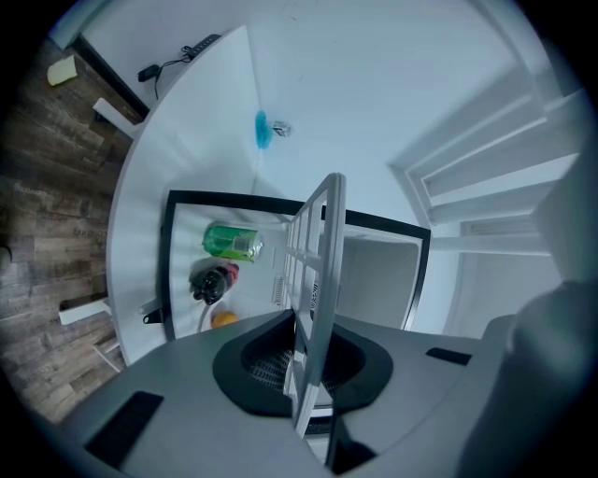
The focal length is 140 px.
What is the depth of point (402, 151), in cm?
63.0
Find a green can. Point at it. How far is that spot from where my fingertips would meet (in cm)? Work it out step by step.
Where the fingertips would meet: pixel (309, 304), depth ≈ 11.0 cm
Green can: pixel (232, 244), depth ≈ 24.0 cm
Ahead = object depth - fingertip depth = 24.0 - 11.0 = 13.0 cm
Right of the fingertips ≈ -13.0 cm
Down from the fingertips ≈ -4.6 cm
Straight-line distance = √(ahead² + right² + down²) = √(13.0² + (-13.0)² + (-4.6)²) = 19.0 cm
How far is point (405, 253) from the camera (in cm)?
22.5
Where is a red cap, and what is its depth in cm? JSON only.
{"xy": [234, 271], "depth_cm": 28.8}
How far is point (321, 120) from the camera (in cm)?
53.8
